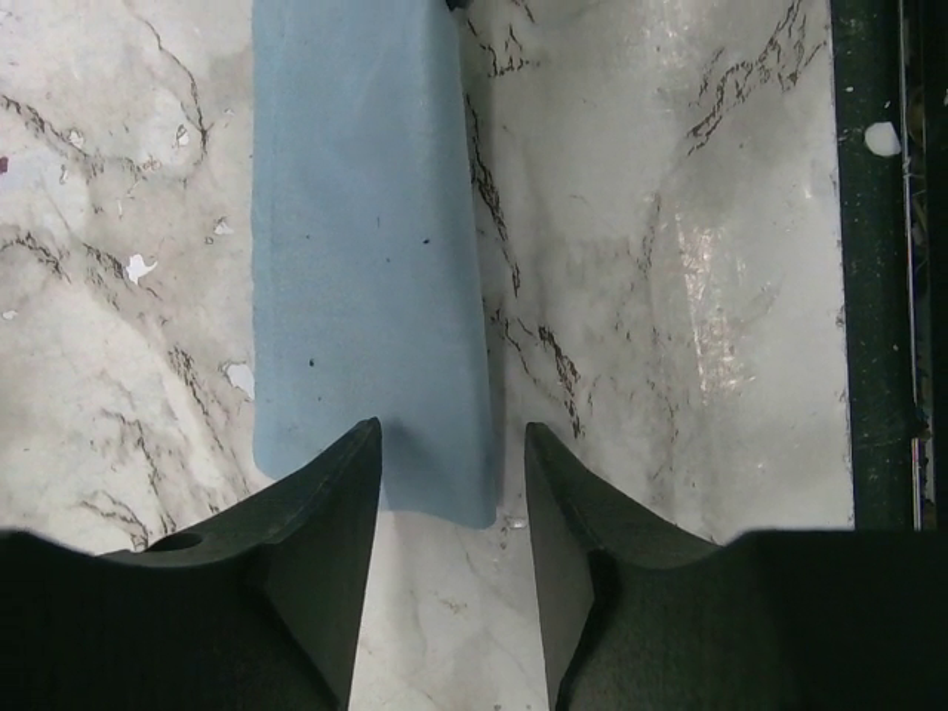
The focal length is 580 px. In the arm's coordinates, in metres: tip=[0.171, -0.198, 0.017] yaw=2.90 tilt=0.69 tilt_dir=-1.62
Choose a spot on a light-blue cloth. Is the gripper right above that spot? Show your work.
Light-blue cloth: pixel (366, 285)
Where the gripper would land: (452, 436)
Error right in the picture ≈ -0.021 m
Error up in the picture ≈ 0.039 m
Picture right, in the arm's axes = (cos(yaw), sin(yaw)) = (cos(2.90), sin(2.90)) = (-0.971, 0.239)
Picture up, in the arm's axes = (-sin(yaw), cos(yaw)) = (-0.239, -0.971)
Move = error right × picture right + error up × picture up = -0.021 × (-0.971, 0.239) + 0.039 × (-0.239, -0.971) = (0.011, -0.043) m
Goal = tip + move = (0.171, -0.198) + (0.011, -0.043) = (0.182, -0.241) m
Length of the move = √(0.011² + (-0.043)²) = 0.044 m
Lined up (within 0.02 m)? 0.044 ≥ 0.02, so no
